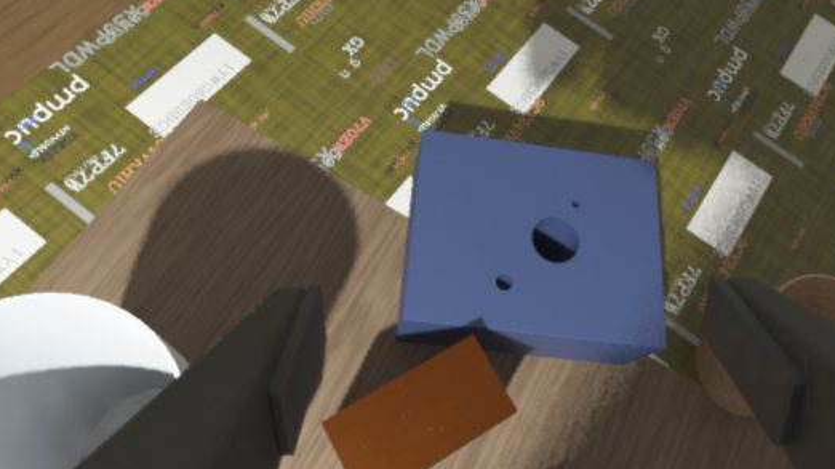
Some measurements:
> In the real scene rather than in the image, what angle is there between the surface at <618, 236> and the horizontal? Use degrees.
0
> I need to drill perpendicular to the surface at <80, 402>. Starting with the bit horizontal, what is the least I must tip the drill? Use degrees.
8
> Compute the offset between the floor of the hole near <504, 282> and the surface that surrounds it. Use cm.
1.4
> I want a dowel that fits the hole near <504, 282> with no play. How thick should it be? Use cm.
0.8
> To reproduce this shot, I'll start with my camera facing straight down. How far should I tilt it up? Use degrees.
21
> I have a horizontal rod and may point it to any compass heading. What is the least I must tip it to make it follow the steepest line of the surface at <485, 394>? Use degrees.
0
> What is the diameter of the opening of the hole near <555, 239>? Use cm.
2.5
